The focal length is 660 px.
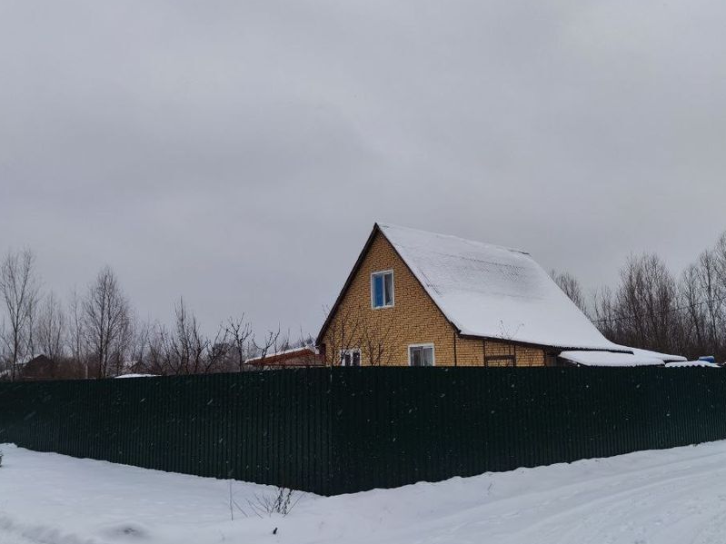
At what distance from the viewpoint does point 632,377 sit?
13958 mm

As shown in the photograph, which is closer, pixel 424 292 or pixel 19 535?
pixel 19 535

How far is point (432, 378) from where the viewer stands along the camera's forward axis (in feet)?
32.4

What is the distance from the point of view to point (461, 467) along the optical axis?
10017 mm

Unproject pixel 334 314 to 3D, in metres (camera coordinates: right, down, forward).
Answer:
(-1.07, 1.63, 25.22)

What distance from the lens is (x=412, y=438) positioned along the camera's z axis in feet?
30.8

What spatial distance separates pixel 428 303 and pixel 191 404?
1199 centimetres

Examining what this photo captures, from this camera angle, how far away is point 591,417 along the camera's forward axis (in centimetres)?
1267

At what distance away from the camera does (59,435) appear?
14705 mm

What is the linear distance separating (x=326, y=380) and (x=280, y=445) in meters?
1.31

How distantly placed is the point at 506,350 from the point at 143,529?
15853mm

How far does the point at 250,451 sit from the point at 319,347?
1571cm

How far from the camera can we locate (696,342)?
4493 centimetres

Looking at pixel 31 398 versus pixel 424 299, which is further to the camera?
pixel 424 299

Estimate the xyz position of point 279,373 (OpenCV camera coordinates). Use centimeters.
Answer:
(-117, 143, 930)

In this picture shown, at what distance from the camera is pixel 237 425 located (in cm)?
1001

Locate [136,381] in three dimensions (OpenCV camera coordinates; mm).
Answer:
(-4214, 2050, 12375)

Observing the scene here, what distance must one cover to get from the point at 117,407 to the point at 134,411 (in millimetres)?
756

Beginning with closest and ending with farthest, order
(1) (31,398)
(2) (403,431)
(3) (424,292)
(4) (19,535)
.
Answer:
(4) (19,535) < (2) (403,431) < (1) (31,398) < (3) (424,292)

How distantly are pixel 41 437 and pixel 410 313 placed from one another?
1176 cm

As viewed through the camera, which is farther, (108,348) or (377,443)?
(108,348)

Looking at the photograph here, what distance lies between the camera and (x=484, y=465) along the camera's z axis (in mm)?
10418

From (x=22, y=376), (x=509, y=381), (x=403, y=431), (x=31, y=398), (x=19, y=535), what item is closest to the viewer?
(x=19, y=535)
